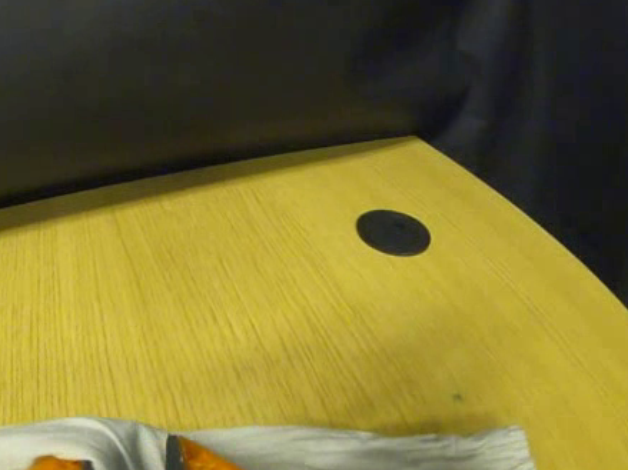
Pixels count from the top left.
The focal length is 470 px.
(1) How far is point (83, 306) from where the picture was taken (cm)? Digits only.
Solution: 23
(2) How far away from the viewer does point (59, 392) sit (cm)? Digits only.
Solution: 18
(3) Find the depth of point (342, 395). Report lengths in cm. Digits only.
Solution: 22
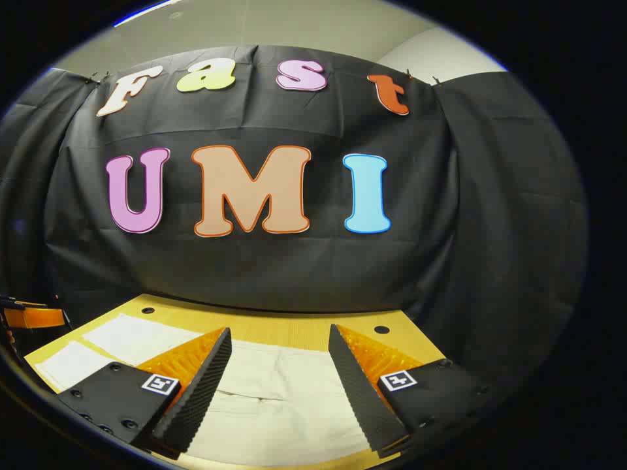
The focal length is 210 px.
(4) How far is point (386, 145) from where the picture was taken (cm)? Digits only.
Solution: 70
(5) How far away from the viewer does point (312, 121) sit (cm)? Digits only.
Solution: 65
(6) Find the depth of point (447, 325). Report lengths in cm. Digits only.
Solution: 72
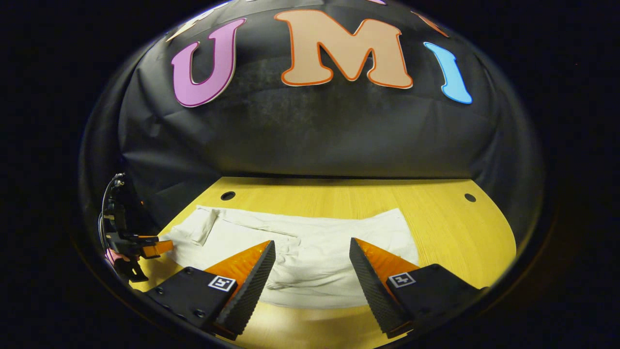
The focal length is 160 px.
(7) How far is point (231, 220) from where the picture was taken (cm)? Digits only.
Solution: 32
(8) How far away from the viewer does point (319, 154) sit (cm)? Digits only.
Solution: 45
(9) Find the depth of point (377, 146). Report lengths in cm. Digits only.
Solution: 40
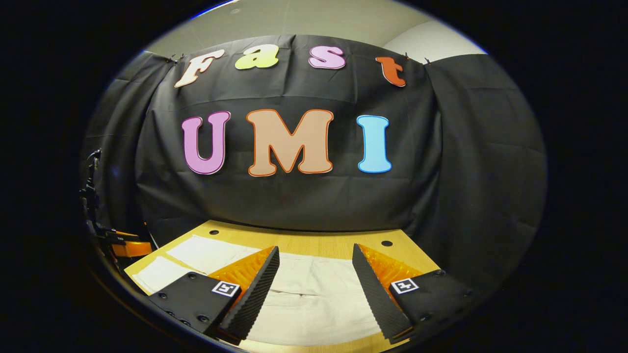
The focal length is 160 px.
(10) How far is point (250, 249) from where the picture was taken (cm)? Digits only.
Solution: 53
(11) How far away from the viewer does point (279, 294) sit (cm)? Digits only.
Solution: 31
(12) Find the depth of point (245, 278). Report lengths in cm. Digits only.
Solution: 9
